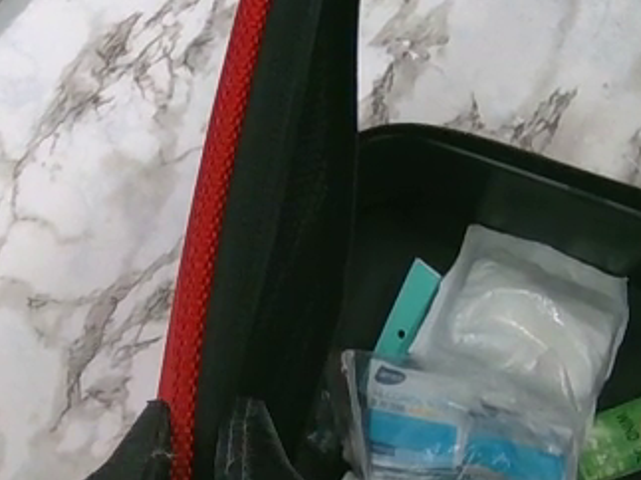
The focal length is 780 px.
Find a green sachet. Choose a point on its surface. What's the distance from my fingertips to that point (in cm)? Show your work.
Where the fingertips would meet: pixel (203, 420), depth: about 14.9 cm
Green sachet: pixel (634, 437), depth: about 37.5 cm
Forward = object depth - fingertip depth = 37.5 - 14.9 = 22.6 cm
Right of the fingertips: about 19.8 cm
Down from the fingertips: about 3.7 cm
Total distance = sqrt(forward^2 + right^2 + down^2) = sqrt(22.6^2 + 19.8^2 + 3.7^2) = 30.3 cm
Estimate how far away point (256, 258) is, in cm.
12.8
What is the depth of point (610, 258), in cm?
39.0
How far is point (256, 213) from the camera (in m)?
0.128
